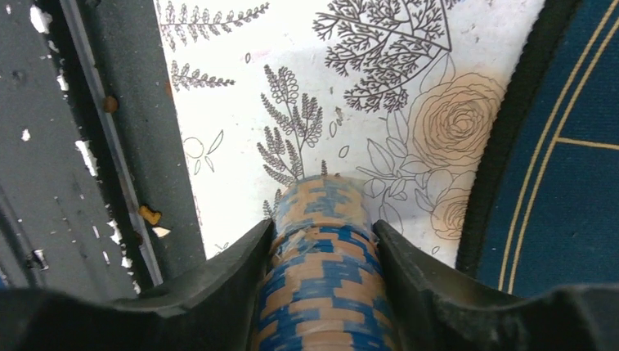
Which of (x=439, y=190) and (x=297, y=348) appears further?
(x=439, y=190)

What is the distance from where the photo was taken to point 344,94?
0.129 meters

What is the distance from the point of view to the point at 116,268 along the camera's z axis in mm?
164

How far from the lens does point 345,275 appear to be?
0.300 ft

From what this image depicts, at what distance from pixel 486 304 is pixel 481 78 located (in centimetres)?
9.2

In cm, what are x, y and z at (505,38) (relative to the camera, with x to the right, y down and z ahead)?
(6.8, -4.7, 11.9)

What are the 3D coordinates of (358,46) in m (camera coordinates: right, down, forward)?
(0.017, -0.044, 0.122)

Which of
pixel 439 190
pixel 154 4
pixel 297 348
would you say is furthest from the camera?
pixel 439 190

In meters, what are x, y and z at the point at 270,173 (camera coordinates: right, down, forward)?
(-0.016, -0.001, 0.143)

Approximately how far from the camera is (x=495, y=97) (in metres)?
0.128

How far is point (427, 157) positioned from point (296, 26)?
6.9cm

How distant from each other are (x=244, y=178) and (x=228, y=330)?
0.074m

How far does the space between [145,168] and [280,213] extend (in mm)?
64

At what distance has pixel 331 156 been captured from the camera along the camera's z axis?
0.459ft

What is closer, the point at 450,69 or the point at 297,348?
the point at 297,348

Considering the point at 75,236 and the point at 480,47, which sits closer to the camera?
the point at 480,47

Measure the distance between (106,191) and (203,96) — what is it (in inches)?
2.35

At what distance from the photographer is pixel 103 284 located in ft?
0.552

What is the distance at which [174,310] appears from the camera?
5.6cm

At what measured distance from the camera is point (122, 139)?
0.145 meters

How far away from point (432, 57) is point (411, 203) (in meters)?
0.059

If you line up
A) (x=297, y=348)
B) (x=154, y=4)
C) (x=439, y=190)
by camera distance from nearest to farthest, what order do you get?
(x=297, y=348) < (x=154, y=4) < (x=439, y=190)

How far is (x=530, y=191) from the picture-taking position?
14.0cm
